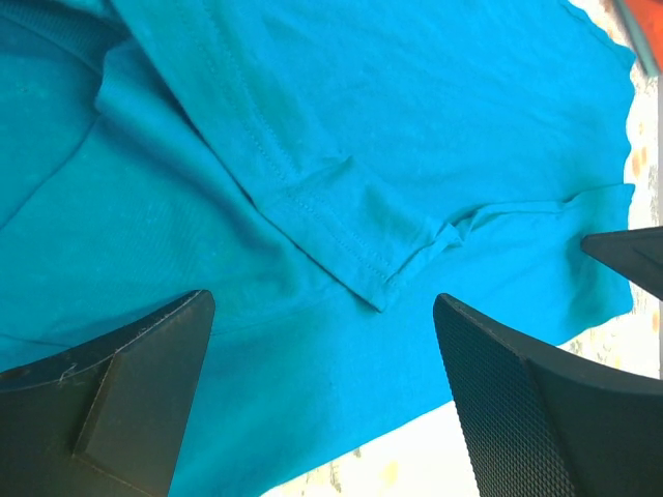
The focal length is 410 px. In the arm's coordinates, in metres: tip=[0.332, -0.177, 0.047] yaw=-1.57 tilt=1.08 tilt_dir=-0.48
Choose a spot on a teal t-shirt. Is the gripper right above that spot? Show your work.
Teal t-shirt: at (329, 165)
Where the gripper would land: (277, 296)
Gap right in the image ≈ 0.025 m
Gap up in the image ≈ 0.058 m
Image right, in the arm's axes = (cos(yaw), sin(yaw)) = (cos(-1.57), sin(-1.57)) = (0.001, -1.000)
Image up, in the arm's axes = (-sin(yaw), cos(yaw)) = (1.000, 0.001)
Move = gap right × image right + gap up × image up = 0.025 × (0.001, -1.000) + 0.058 × (1.000, 0.001) = (0.058, -0.025) m
Goal = tip + move = (0.332, -0.177) + (0.058, -0.025) = (0.390, -0.202) m
Length of the move = √(0.058² + (-0.025)²) = 0.063 m
Lined up (within 0.02 m)? 0.063 ≥ 0.02, so no
